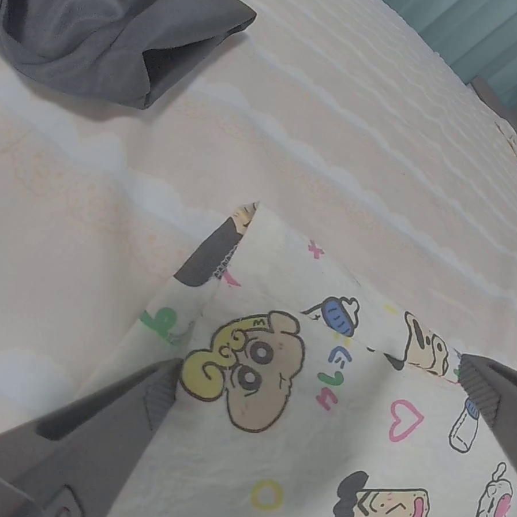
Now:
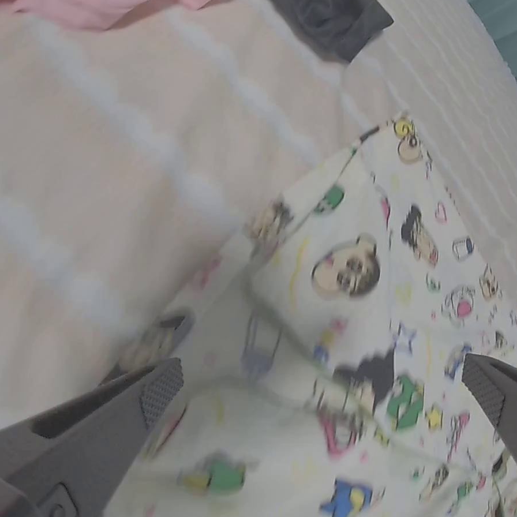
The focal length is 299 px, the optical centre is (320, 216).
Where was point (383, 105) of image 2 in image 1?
[252, 170]
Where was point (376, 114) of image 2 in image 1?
[233, 194]
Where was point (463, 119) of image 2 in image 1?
[411, 136]
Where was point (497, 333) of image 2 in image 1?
out of view
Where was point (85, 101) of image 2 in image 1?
out of view
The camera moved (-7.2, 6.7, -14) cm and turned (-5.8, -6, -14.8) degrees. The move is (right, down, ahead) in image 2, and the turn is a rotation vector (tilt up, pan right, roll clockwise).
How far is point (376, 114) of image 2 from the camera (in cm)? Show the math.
Match in image 1: (233, 194)
Lens distortion: small
Corrected for the turn = (233, 194) rotated by (5.8, 6, 14.8) degrees = (277, 147)
Disparity in x = 277 - 376 = -99 px
Pixels from centre = 277 - 320 = -43 px
Depth = (focal length · move right - pixels from centre · move ahead) / disparity = (299 · (-7.2) - (-43) · (-14)) / (-99) = (-2152.8 - 602) / (-99) = -2754.8 / (-99) = 27.8 cm
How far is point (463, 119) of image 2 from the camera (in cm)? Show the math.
Match in image 1: (411, 136)
Lens distortion: too large to triangulate
Depth by eye ≈ 42.3 cm
